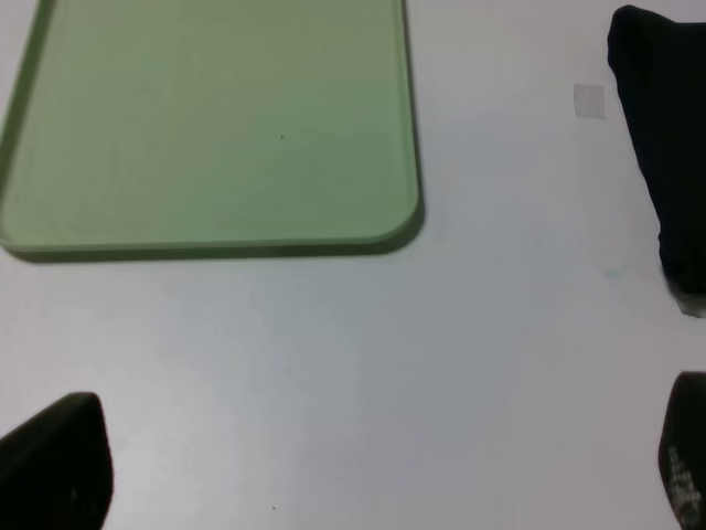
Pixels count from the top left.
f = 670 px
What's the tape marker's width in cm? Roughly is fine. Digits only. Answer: 2
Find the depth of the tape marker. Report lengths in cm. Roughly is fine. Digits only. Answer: 45
